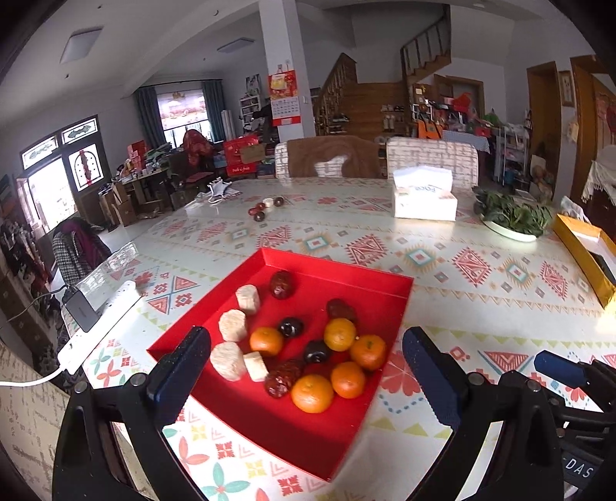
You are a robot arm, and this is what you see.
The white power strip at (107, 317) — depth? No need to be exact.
That's 287 mm.
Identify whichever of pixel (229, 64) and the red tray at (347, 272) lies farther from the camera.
Pixel (229, 64) is further.
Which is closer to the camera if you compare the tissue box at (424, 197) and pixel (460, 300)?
It's pixel (460, 300).
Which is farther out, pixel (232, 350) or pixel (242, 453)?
Pixel (232, 350) is the farther one.
